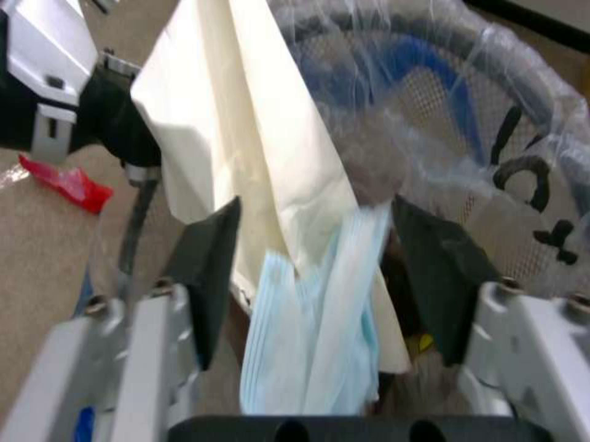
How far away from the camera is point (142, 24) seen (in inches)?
40.91

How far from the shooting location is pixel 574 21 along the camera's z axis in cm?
114.2

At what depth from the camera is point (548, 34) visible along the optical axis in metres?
1.193

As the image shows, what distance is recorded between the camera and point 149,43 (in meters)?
0.973
